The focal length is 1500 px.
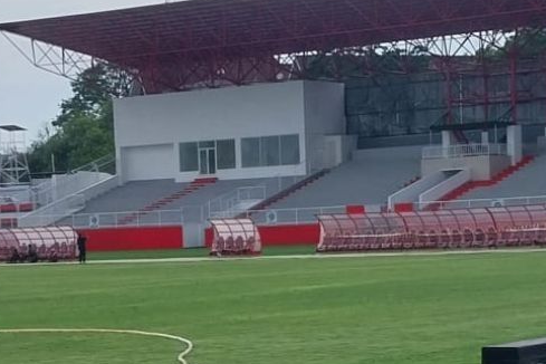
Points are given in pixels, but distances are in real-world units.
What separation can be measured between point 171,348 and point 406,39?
196 ft

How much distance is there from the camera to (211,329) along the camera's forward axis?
2369cm

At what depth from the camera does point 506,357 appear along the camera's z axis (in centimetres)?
770

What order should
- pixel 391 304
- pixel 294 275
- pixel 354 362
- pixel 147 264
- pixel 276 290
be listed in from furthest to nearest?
1. pixel 147 264
2. pixel 294 275
3. pixel 276 290
4. pixel 391 304
5. pixel 354 362

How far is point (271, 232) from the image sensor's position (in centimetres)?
6811

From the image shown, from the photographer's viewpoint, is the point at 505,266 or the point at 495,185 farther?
the point at 495,185

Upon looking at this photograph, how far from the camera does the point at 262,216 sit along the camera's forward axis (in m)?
73.8

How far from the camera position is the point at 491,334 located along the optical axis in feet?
65.6

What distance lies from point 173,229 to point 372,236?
16.5 metres

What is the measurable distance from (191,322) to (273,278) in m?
13.6

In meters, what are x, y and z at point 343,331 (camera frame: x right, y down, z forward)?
(1.04, 2.21, 22.25)

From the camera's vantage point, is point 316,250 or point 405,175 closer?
point 316,250

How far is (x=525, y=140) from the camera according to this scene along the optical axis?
263 ft

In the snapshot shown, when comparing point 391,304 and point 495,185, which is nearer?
point 391,304

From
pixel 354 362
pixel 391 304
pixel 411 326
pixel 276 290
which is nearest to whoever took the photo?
pixel 354 362

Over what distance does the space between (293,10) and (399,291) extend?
159ft

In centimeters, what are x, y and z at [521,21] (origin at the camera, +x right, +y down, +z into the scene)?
(1242, -800, 7489)

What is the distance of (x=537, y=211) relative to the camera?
182 feet

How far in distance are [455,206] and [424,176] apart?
6.57m

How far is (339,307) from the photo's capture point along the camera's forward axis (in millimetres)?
27071

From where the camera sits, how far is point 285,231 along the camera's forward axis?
67692mm

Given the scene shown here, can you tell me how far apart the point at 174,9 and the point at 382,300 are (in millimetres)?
52814

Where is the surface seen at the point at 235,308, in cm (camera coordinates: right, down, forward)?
(-72, 239, 2828)
